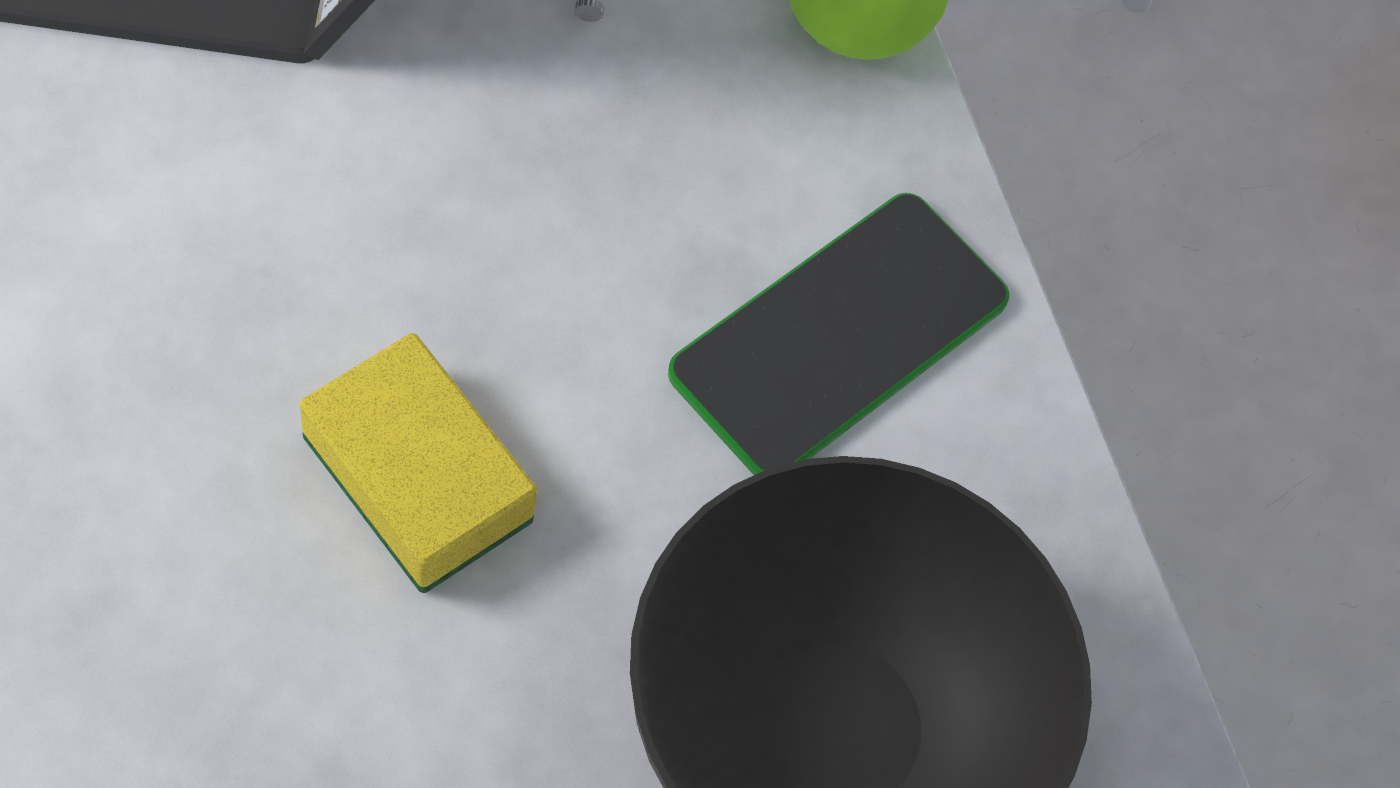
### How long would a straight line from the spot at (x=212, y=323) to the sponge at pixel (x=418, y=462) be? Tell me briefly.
approx 13 centimeters

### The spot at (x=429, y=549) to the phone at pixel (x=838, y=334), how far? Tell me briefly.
Just about 22 centimeters.

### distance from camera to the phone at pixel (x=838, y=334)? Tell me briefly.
About 112 centimeters.

